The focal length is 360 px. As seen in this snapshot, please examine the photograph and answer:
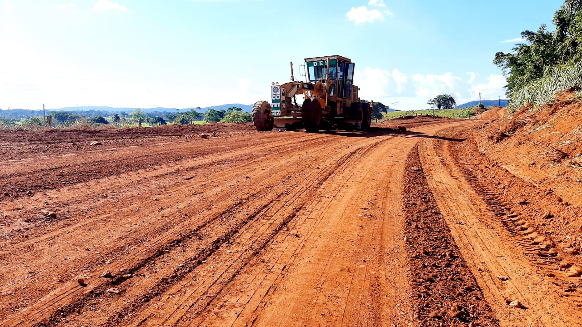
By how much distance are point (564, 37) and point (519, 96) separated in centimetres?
1036

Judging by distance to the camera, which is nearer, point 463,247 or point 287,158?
point 463,247

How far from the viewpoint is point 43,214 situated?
4.75m

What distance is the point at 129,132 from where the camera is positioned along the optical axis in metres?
16.4

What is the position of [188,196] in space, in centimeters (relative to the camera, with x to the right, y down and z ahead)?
(-164, 53, 575)

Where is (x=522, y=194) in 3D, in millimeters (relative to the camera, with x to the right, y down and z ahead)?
(3948, 532, 6176)

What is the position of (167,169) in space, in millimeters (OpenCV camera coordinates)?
(-2653, 122, 7746)

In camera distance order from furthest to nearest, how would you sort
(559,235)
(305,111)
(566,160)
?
1. (305,111)
2. (566,160)
3. (559,235)

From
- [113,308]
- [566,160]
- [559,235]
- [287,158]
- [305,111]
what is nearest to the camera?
[113,308]

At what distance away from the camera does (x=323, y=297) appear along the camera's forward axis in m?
3.10

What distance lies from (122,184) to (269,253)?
3.76 metres

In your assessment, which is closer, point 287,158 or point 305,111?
point 287,158

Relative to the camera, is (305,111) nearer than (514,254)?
No

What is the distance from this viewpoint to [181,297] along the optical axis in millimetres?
3027

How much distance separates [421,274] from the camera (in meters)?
3.45

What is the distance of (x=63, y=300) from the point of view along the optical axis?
2926 millimetres

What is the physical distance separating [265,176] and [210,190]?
4.77 feet

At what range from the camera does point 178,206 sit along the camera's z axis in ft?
17.2

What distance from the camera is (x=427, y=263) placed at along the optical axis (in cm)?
368

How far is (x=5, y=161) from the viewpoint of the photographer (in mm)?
7996

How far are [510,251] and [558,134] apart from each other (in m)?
6.03

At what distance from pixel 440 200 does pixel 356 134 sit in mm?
11534

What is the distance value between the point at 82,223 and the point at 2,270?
1.19 meters
